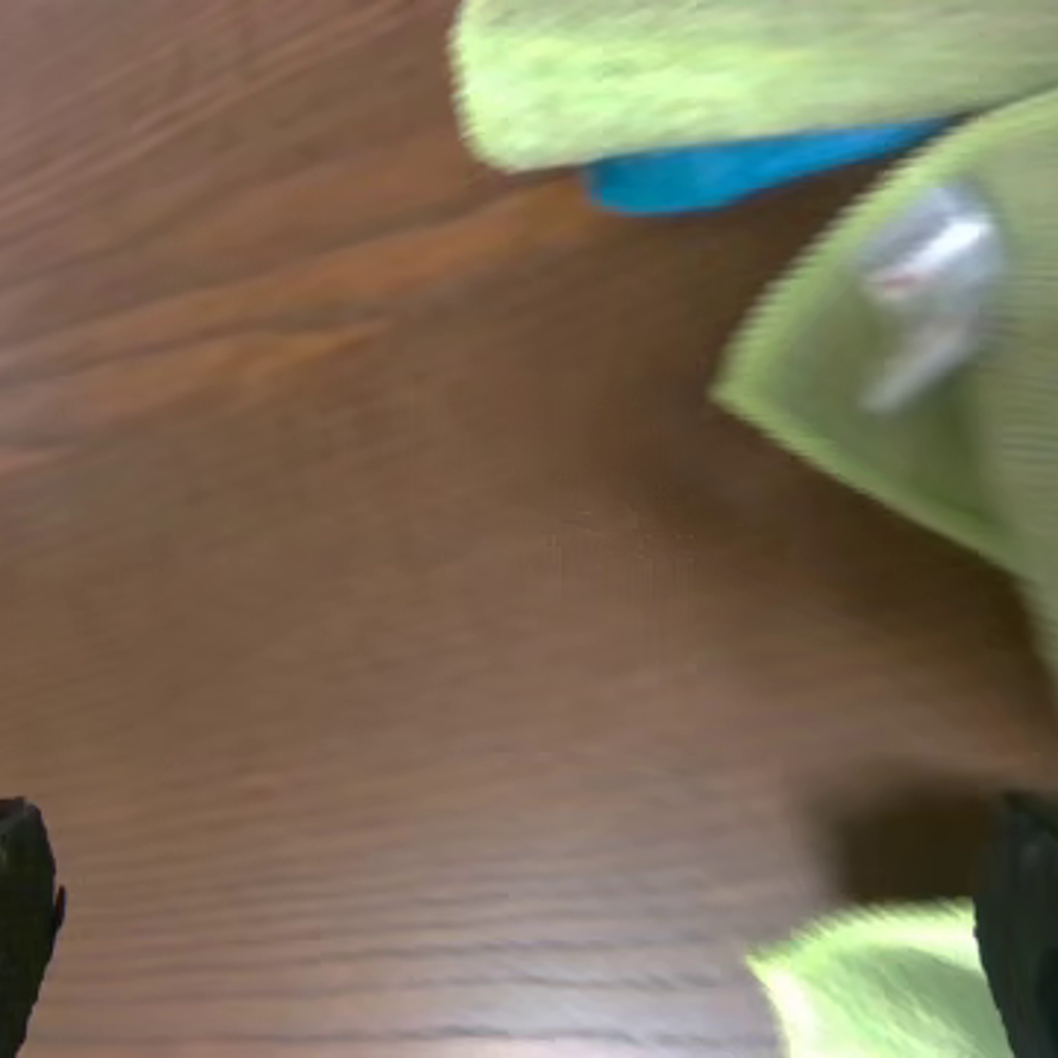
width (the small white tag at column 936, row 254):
1.8 centimeters.
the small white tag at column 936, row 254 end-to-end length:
3.1 centimeters.
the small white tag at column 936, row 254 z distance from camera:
14.9 centimeters.
